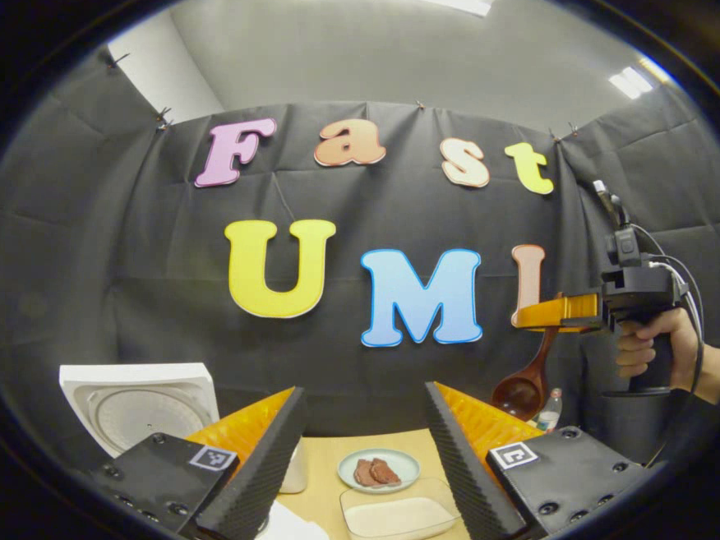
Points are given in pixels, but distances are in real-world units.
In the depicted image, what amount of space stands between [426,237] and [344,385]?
1.889 feet

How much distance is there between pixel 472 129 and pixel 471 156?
0.193m

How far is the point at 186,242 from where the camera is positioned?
29.84 inches

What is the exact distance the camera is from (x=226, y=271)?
74.9cm

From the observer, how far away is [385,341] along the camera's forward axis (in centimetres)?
74.2

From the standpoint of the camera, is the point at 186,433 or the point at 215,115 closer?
the point at 186,433

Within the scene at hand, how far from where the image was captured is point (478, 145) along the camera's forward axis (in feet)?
2.866

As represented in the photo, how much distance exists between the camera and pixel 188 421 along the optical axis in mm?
284

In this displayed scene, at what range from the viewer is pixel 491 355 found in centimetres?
75.7

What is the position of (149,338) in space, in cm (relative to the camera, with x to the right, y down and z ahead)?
(-73.1, 26.1, 66.5)

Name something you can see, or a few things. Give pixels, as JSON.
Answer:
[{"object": "dark wooden spoon", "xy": [525, 386]}, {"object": "dark cylindrical holder", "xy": [627, 424]}]

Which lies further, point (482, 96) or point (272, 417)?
point (482, 96)

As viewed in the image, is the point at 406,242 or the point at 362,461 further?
the point at 406,242

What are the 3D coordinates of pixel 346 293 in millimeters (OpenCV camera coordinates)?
(-40, 79, 760)

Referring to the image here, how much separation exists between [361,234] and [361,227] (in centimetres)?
2.8

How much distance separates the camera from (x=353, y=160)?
859 millimetres

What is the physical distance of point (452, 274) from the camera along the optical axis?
2.516 ft

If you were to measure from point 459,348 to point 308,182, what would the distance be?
0.793 meters
